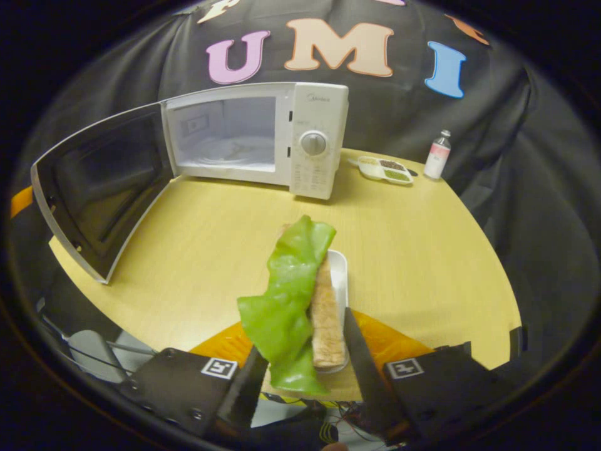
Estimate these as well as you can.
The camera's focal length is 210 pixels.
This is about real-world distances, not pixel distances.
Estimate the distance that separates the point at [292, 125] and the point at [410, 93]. Straight line: 51.1 centimeters.
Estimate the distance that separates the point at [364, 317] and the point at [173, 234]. Straight line: 33.6 centimeters.
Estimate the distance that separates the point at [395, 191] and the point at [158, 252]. Straight line: 52.5 centimeters.
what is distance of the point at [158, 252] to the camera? The depth is 27.4 centimeters.
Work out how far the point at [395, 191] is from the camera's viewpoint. I'd estimate 44.8 centimeters.
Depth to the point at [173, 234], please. Somewhere near 30.8 centimeters.
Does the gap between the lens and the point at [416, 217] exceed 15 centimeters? Yes.
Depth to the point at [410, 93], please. Approximately 44.4 centimeters.
